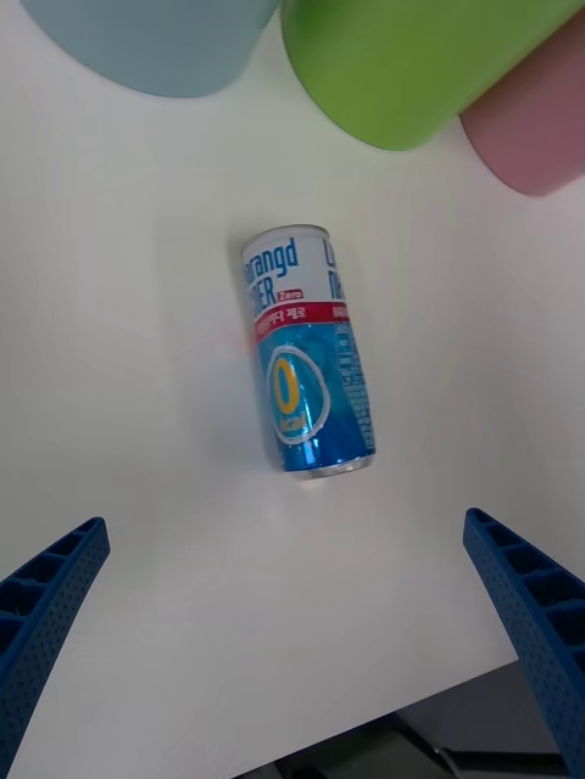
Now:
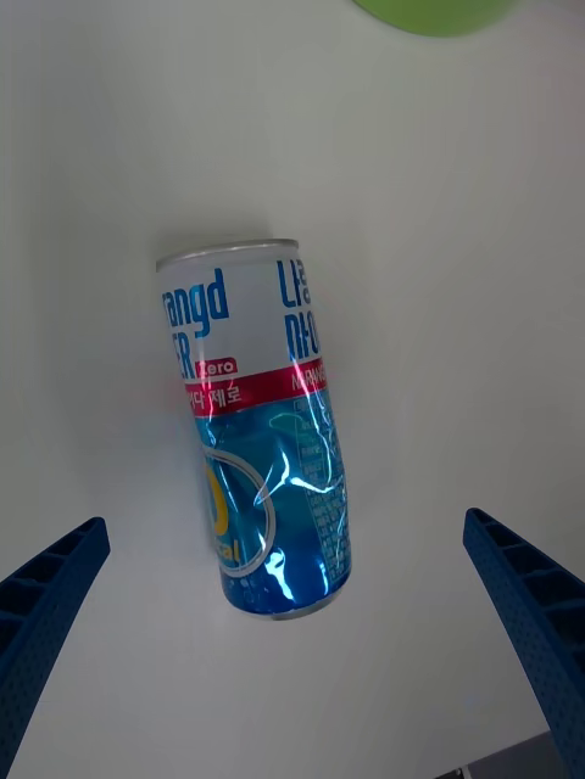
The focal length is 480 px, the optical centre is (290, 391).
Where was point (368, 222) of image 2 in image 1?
[357, 248]
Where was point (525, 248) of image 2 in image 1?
[454, 277]
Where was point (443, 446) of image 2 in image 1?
[417, 401]
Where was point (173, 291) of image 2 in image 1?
[261, 253]
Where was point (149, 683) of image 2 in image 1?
[218, 569]
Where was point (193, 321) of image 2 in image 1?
[275, 268]
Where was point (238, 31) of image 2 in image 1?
[276, 133]
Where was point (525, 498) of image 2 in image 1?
[478, 449]
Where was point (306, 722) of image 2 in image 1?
[337, 623]
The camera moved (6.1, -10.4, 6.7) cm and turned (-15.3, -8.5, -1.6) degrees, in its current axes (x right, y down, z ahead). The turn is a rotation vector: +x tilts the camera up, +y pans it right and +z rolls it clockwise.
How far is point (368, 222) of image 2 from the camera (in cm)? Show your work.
Match in image 1: (357, 248)
Lens distortion: small
Corrected for the turn = (357, 248) rotated by (15.3, 8.5, 1.6) degrees = (453, 87)
Disparity in y = 87 - 222 = -135 px
Pixels from centre = 87 - 391 = -304 px
Depth = (focal length · move down - pixels from centre · move ahead) / disparity = (480 · (-10.4) - (-304) · 6.7) / (-135) = (-4992 - (-2036.8)) / (-135) = -2955.2 / (-135) = 21.9 cm
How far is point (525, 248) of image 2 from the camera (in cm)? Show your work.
Match in image 1: (454, 277)
Lens distortion: small
Corrected for the turn = (454, 277) rotated by (15.3, 8.5, 1.6) degrees = (569, 121)
Disparity in y = 121 - 248 = -127 px
Pixels from centre = 121 - 391 = -270 px
Depth = (focal length · move down - pixels from centre · move ahead) / disparity = (480 · (-10.4) - (-270) · 6.7) / (-127) = (-4992 - (-1809)) / (-127) = -3183 / (-127) = 25.1 cm
